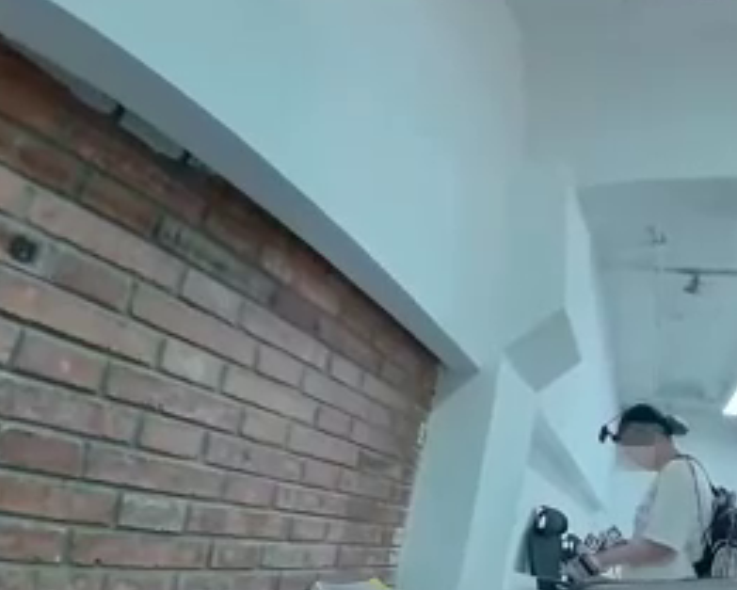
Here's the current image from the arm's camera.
[INFO] depth reading for pixel (x=258, y=512) (cm): 66.0
[INFO] range to pixel (x=430, y=303) (cm): 94.8
[INFO] closest to lens, pixel (x=345, y=221) or pixel (x=512, y=227): pixel (x=345, y=221)
[INFO] pixel (x=605, y=295) distance to camera (cm): 344.9
